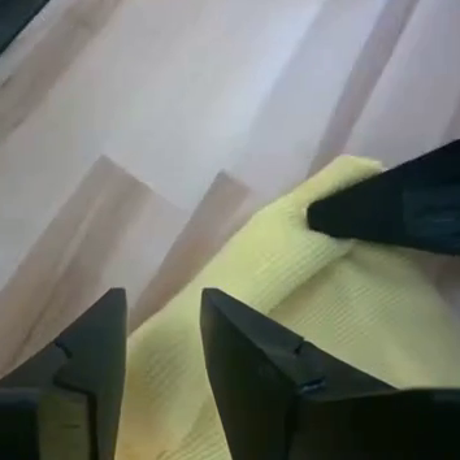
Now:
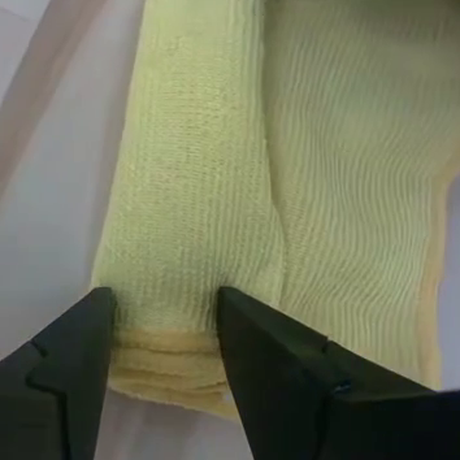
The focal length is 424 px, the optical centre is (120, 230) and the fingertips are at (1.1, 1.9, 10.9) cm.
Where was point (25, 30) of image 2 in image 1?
[180, 219]
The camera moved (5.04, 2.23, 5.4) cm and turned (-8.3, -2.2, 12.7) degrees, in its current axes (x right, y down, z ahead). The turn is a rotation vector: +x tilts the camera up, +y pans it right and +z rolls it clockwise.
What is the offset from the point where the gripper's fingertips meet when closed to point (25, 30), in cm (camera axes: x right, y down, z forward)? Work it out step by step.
In image 1: (180, 219)
Lens distortion: small
Without the rotation = (180, 219) rotated by (8.3, 2.2, -12.7) degrees = (187, 142)
Shift in x = 187 - 25 = 162 px
Pixels from centre = 187 - 120 = 67 px
Depth = (focal length × move right - pixels from centre × move ahead) / shift = (424 × 5.04 - 67 × 5.4) / 162 = (2136.96 - 361.8) / 162 = 1775.16 / 162 = 11.0 cm
Right of the camera = (x - centre x) × depth / focal length = (25 - 120) × 11.0 / 424 = -2.5 cm
Down from the camera = (y - centre y) × depth / focal length = (30 - 230) × 11.0 / 424 = -5.2 cm
From the fingertips = (right, down, depth) - fingertips = (-2.5, -5.2, 11.0) - (1.1, 1.9, 10.9) = (-3.6, -7.1, 0.1) cm
Would closing now pinch that exact spot? no
